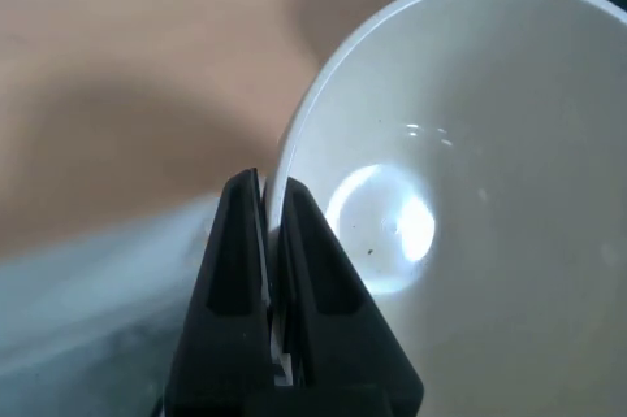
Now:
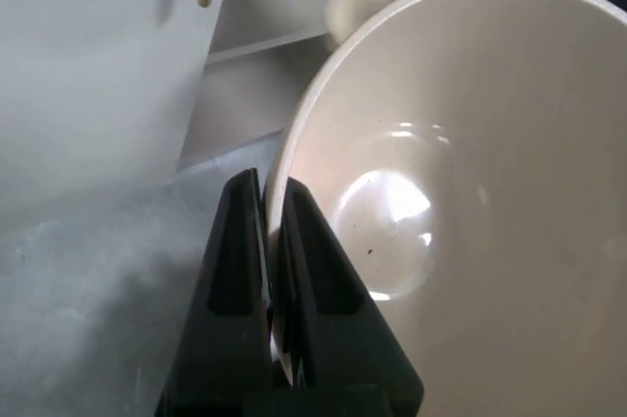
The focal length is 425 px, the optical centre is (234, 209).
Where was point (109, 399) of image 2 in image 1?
out of view
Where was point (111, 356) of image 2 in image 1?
out of view
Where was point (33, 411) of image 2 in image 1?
out of view
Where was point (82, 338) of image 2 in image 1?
out of view
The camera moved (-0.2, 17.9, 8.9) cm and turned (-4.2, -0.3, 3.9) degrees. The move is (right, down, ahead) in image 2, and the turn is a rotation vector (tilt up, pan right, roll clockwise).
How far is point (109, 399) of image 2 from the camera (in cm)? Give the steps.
In image 1: out of view, so can't triangulate
Depth by eye ≈ 72.9 cm
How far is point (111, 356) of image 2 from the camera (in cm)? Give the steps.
In image 1: out of view, so can't triangulate
Depth by eye ≈ 74.7 cm
